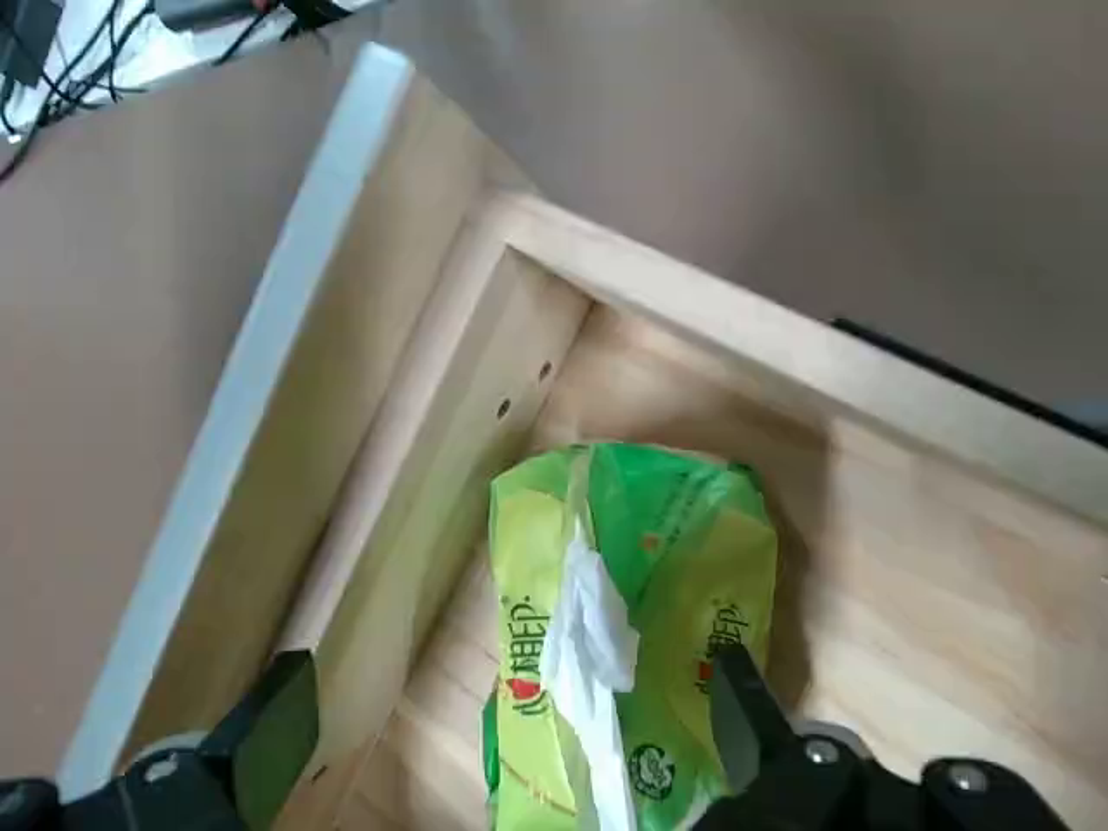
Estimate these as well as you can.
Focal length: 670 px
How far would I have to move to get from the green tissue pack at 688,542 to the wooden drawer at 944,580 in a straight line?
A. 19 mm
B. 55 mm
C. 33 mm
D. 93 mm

D. 93 mm

